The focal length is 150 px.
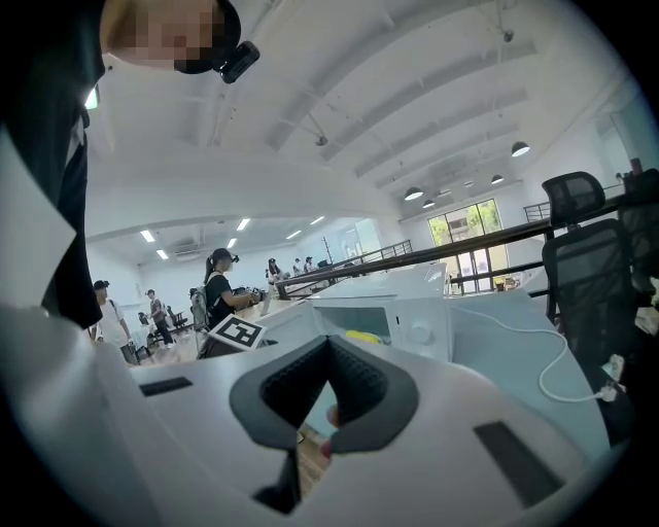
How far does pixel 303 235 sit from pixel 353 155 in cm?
303.4

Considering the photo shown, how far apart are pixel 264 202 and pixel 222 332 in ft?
9.19

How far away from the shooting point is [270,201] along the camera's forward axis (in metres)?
2.62

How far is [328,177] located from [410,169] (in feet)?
8.96

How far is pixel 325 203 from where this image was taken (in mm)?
3563

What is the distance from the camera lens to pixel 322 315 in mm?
573

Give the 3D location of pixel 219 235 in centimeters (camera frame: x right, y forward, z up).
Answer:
(-382.5, 472.9, 86.9)

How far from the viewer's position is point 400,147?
3400 mm

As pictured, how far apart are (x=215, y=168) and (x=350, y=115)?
2.54 meters

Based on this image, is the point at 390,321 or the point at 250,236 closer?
the point at 390,321

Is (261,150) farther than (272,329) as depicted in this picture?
Yes

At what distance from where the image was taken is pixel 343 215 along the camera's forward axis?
13.401ft

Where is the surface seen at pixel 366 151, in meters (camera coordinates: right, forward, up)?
(0.942, 3.525, 2.825)

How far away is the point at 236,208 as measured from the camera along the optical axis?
7.141 feet

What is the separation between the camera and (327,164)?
3716 mm

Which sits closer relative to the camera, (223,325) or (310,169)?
(223,325)

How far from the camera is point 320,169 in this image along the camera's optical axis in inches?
142.90

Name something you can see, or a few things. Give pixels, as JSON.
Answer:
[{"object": "corn", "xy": [360, 337]}]
